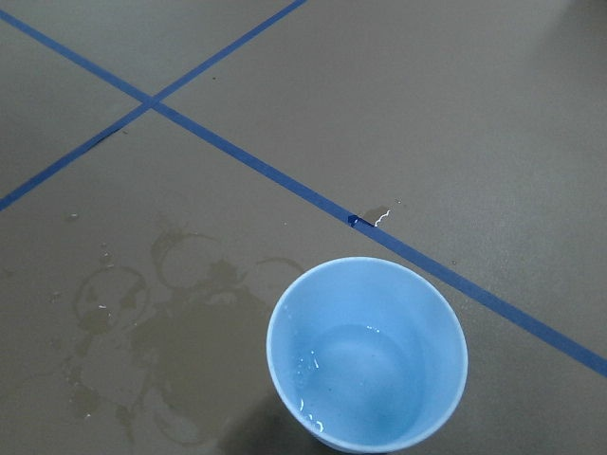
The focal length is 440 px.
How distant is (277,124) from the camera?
1.185 ft

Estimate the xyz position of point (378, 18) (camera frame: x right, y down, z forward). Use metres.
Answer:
(0.077, -0.211, 0.445)

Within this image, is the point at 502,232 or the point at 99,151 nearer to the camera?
the point at 502,232

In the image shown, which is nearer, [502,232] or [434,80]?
[502,232]

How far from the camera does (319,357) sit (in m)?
0.242

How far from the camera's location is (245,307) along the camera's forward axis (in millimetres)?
270

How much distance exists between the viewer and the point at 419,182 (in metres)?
0.324

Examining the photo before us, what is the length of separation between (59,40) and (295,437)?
0.432 meters

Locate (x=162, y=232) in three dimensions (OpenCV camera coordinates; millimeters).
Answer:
(-98, 5, 303)

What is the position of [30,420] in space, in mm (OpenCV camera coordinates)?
(-148, 106, 236)

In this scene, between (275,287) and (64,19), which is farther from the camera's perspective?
(64,19)

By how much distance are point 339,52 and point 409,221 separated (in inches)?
7.82

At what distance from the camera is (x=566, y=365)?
0.247m

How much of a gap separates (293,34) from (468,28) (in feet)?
0.566

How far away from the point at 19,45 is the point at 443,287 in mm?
455

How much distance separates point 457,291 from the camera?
0.898 ft

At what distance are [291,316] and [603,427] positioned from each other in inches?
7.01

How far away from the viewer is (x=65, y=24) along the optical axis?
0.450 m

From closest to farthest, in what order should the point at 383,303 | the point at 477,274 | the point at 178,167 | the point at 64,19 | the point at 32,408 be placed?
the point at 383,303, the point at 32,408, the point at 477,274, the point at 178,167, the point at 64,19

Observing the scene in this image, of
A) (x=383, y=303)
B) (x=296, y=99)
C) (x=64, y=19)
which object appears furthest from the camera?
(x=64, y=19)

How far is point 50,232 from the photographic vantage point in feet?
1.000

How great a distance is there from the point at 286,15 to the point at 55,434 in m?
0.411

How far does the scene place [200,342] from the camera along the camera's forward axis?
259 mm
